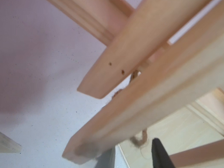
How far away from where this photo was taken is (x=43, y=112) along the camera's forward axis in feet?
0.906

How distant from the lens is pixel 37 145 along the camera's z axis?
26.9cm

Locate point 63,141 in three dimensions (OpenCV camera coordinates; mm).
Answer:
(-77, 87, 270)

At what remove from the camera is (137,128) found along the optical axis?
0.070 m

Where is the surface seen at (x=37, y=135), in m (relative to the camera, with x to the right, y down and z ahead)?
(-0.118, 0.077, 0.271)

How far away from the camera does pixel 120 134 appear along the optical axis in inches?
2.95

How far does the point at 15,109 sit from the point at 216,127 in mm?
295

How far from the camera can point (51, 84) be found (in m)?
0.283

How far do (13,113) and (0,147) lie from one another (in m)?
0.092

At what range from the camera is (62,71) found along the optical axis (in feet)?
0.941

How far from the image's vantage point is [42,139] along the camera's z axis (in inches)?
10.62

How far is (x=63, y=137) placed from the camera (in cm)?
27.1

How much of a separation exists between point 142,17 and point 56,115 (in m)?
0.259
